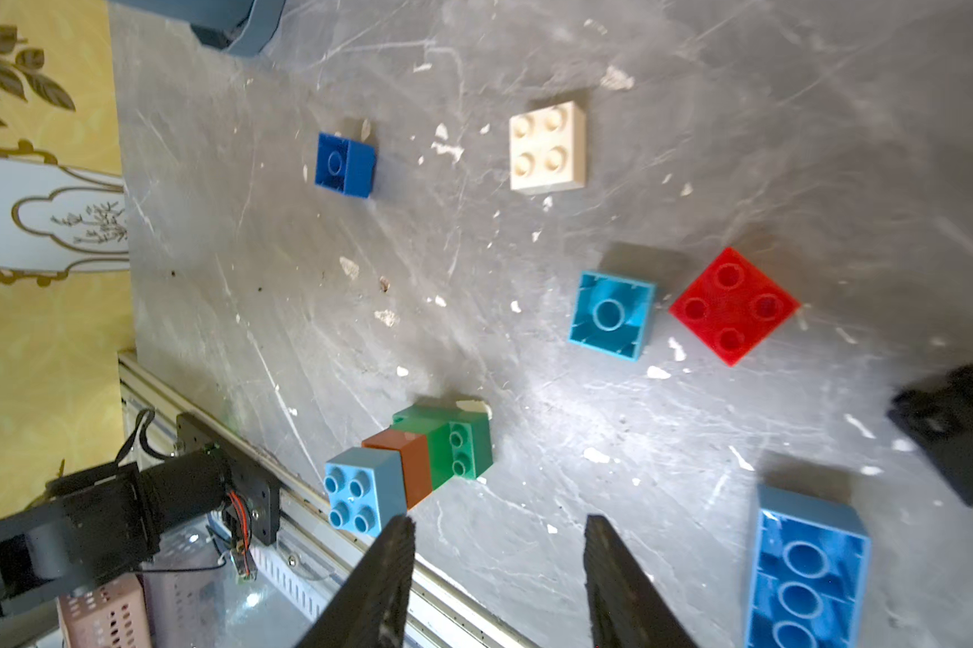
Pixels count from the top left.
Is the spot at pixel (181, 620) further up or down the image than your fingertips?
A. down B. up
A
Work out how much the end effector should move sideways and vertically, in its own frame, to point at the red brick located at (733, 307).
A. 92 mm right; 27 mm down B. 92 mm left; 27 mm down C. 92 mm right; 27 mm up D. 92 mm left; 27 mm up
C
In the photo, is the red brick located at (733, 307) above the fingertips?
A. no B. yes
B
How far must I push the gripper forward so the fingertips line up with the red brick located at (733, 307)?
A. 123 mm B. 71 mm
B
